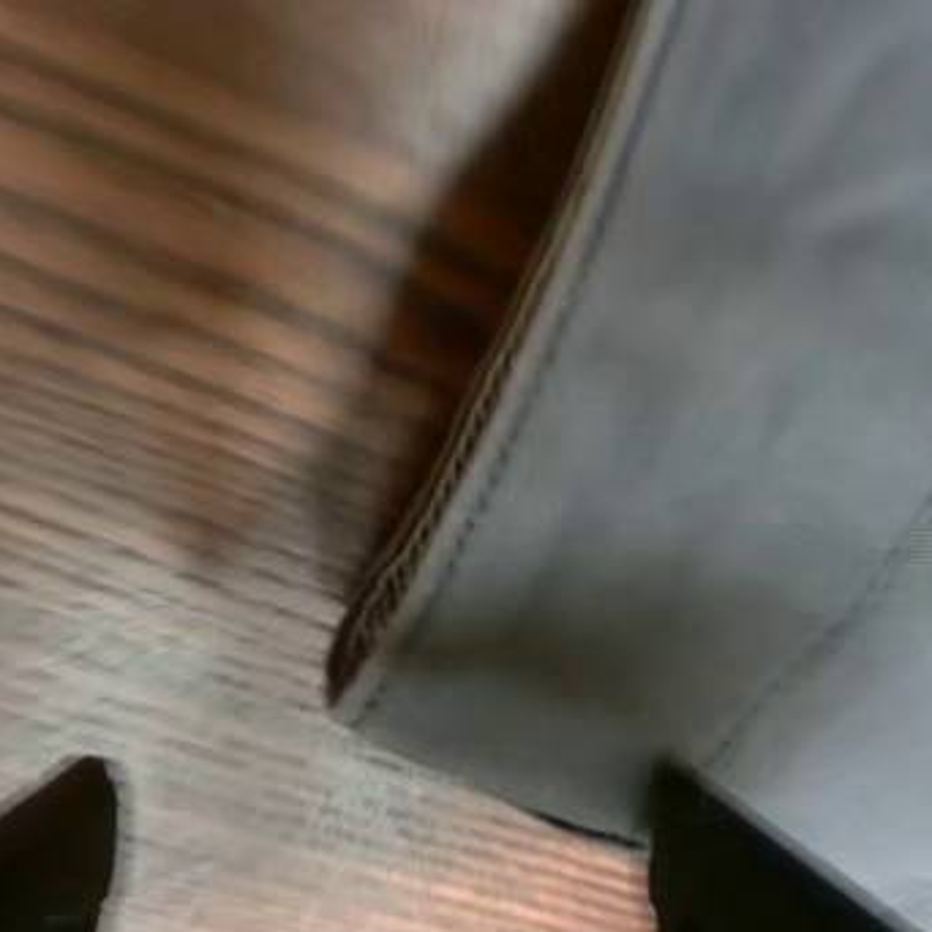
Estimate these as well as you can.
- the grey cloth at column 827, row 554 vert. offset from the gripper's centerline, wrist cam (millimetres): up 8
- measured depth of the grey cloth (millimetres): 127
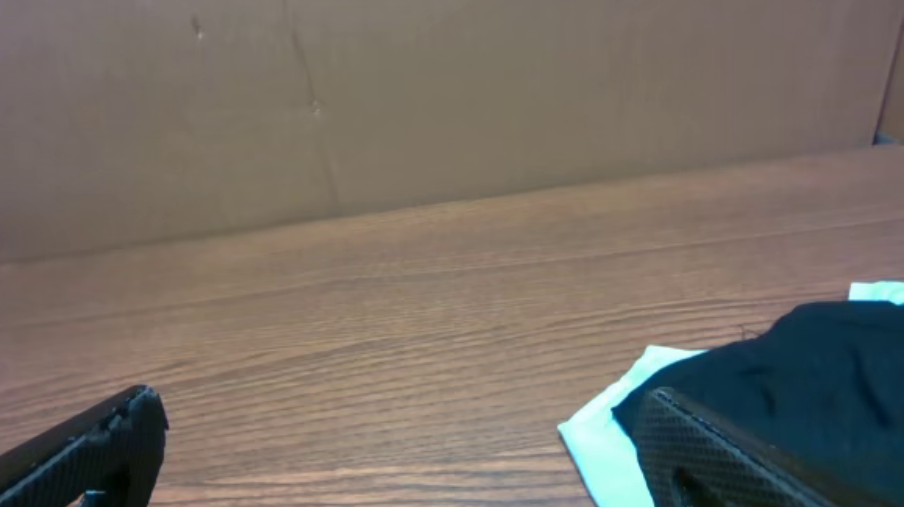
- measured depth of the black garment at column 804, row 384 (millimetres): 295
